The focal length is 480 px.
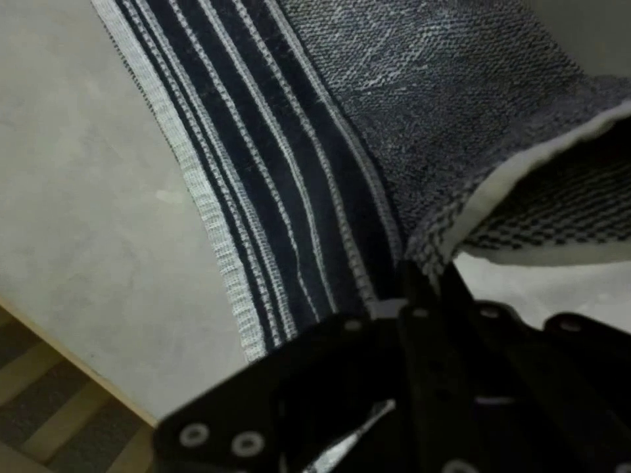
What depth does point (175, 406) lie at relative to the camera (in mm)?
404

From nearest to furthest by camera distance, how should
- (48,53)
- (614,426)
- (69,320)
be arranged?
(614,426) < (48,53) < (69,320)

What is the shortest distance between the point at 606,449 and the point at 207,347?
13.61 inches

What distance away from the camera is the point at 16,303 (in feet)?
1.34

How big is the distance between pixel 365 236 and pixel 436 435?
11.5cm

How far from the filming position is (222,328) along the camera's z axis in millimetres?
381

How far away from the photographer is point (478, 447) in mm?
72

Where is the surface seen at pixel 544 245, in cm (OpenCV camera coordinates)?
(8.5, 0.3, 17.4)

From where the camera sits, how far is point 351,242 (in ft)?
0.61

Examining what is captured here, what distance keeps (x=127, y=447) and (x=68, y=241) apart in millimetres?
171

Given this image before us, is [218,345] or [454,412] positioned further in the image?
[218,345]

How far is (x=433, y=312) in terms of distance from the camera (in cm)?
12.6

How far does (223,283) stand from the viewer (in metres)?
0.37

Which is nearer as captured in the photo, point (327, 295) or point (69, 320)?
point (327, 295)

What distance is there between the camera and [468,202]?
0.519 feet

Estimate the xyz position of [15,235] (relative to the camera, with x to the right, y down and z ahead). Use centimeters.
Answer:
(-23.7, -0.1, 39.7)

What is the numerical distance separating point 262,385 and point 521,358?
53 mm

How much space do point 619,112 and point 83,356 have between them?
1.356 feet

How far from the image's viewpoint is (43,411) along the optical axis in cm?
39.3

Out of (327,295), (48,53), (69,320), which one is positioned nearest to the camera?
(327,295)

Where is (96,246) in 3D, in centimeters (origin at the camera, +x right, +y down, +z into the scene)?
(-17.0, 0.7, 38.7)

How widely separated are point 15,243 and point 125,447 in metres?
0.18

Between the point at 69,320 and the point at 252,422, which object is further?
the point at 69,320
